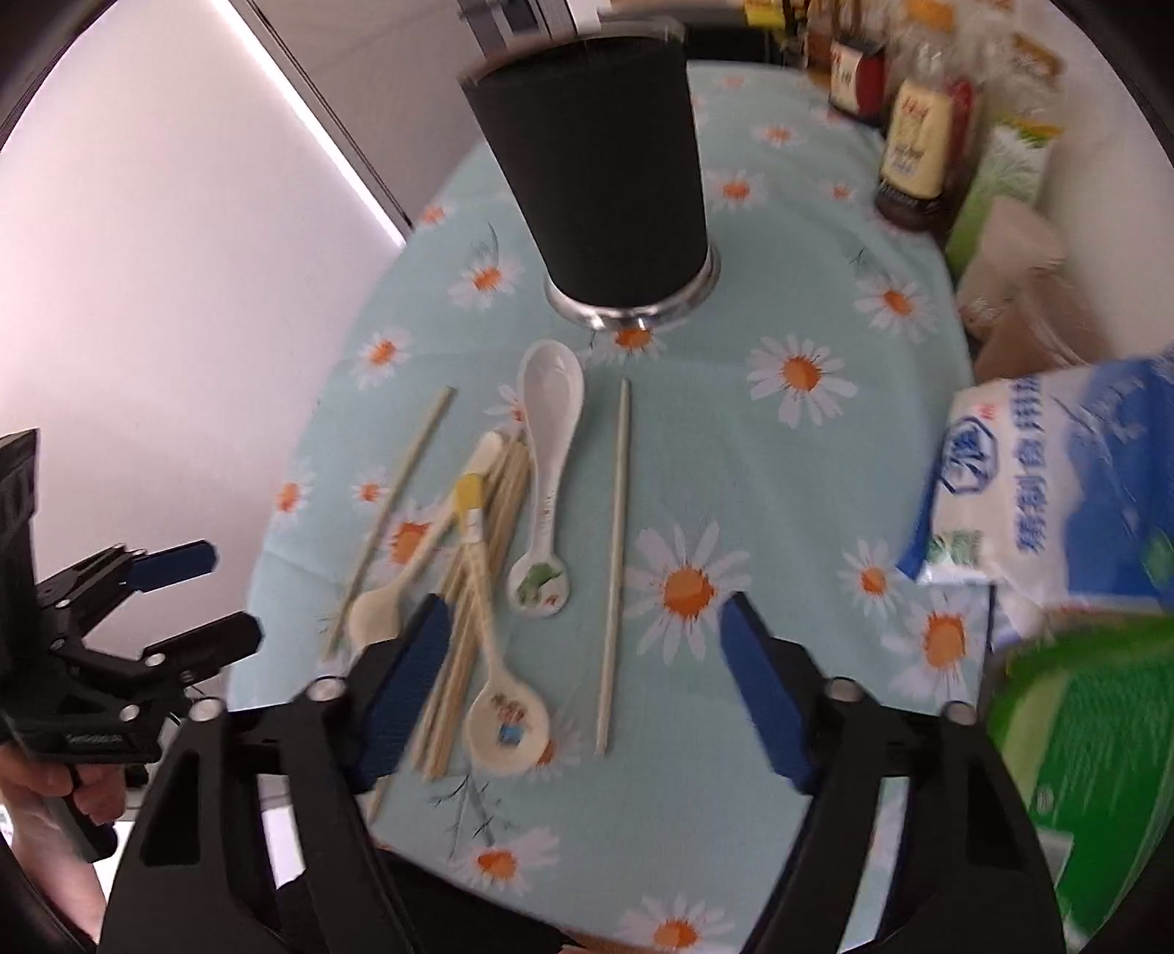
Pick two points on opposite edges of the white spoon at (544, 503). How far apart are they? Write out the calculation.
True size ~ 15.1 cm
Opposite edges: (539, 615), (553, 340)
Size in pixels = sqrt((553 - 539)**2 + (615 - 340)**2) = 275 px
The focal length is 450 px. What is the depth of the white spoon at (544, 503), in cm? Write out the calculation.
Distance from the camera = focal length * true size / size in pixels = 450 * 15.1 / 275 = 24.7 cm
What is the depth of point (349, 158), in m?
1.122
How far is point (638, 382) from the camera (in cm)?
25.8
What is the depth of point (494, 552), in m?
0.243
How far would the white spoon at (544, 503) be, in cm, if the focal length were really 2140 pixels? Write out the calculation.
Distance from the camera = focal length * true size / size in pixels = 2140 * 15.1 / 275 = 117.5 cm
